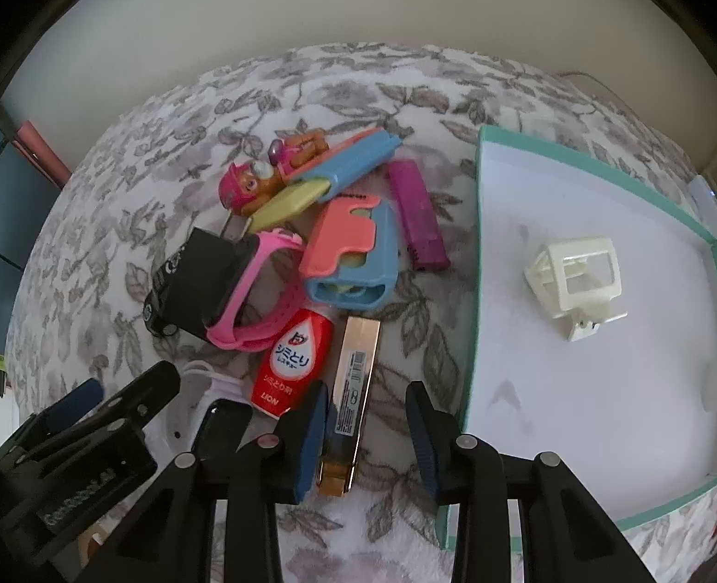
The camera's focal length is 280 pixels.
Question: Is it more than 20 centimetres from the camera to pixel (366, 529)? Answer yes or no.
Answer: no

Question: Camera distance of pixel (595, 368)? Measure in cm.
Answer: ~11.4 centimetres

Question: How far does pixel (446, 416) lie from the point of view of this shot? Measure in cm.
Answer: ~8.7 centimetres

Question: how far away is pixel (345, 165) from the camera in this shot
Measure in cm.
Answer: ~14.6 centimetres

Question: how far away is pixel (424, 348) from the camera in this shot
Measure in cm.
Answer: ~13.7 centimetres

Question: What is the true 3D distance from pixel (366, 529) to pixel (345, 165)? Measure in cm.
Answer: ~19.1 centimetres

